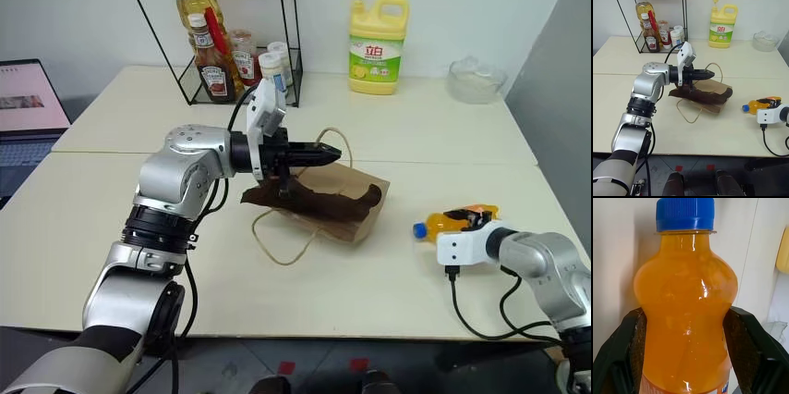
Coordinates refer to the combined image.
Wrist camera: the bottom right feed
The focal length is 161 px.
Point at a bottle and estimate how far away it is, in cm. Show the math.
Pixel: (686, 320)
Opposite edges: (636, 296), (736, 296)
Span in the image = 736 − 636 = 100 px
Real span ≈ 5.5 cm
Distance from the camera = focal length × real span ÷ span in the image = 161 × 5.5 ÷ 100 = 8.9 cm
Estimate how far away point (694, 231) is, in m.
0.076
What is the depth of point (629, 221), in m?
0.094
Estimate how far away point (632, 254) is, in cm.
10.1
